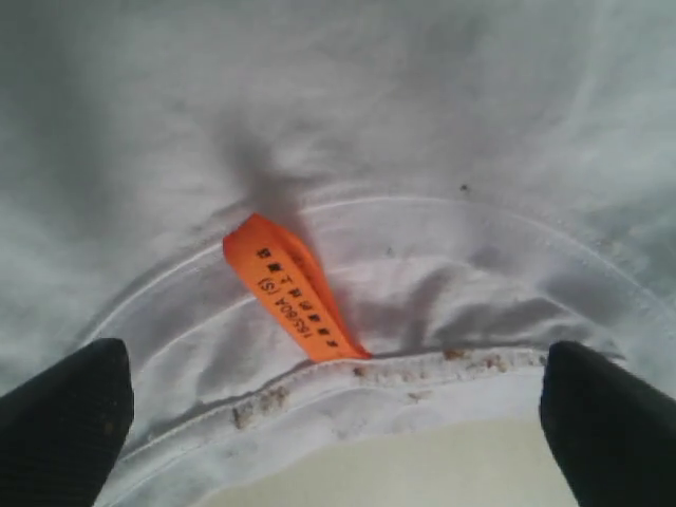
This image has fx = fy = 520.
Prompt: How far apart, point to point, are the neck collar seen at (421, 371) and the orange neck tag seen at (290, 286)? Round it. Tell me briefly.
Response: Around 5 cm.

